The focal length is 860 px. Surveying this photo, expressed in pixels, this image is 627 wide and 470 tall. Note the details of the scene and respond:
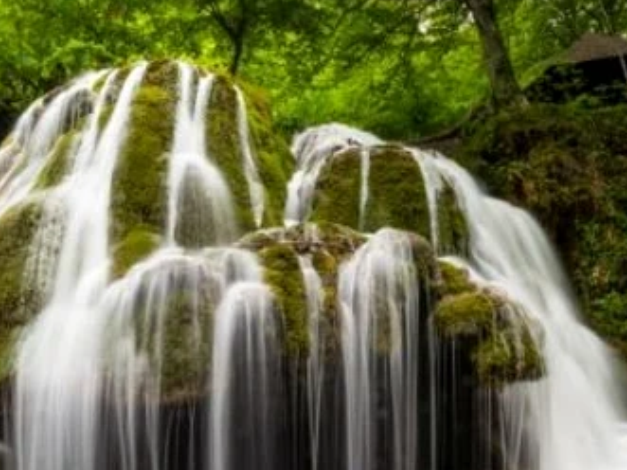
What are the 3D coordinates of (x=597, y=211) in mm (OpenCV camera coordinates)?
(3910, -320, 11966)

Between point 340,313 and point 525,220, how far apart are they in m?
5.58

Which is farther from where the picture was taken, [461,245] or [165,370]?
[461,245]

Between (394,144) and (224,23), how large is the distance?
16.1 feet

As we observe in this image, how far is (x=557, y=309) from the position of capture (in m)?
10.6

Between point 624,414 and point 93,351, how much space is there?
605 centimetres

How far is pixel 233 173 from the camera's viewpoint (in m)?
9.24

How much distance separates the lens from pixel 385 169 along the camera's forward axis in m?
10.2

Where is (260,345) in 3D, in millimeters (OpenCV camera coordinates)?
(-400, 838, 6482)

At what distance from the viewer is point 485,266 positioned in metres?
10.3

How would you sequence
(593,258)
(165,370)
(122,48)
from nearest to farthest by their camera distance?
(165,370) < (593,258) < (122,48)

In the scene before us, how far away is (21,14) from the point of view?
44.8 feet

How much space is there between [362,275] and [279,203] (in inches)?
112

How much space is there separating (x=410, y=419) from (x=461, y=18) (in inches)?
431

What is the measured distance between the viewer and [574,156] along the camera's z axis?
12426 millimetres

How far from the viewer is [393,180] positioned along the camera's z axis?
10.1 meters

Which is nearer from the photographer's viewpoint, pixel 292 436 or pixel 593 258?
pixel 292 436

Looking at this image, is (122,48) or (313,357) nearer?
(313,357)

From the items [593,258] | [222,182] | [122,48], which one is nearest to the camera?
[222,182]

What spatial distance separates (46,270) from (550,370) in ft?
17.1

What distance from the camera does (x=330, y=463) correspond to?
6963mm

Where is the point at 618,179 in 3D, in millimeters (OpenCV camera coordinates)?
(4312, -784, 12316)

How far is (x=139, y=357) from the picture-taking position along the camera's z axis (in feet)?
21.0
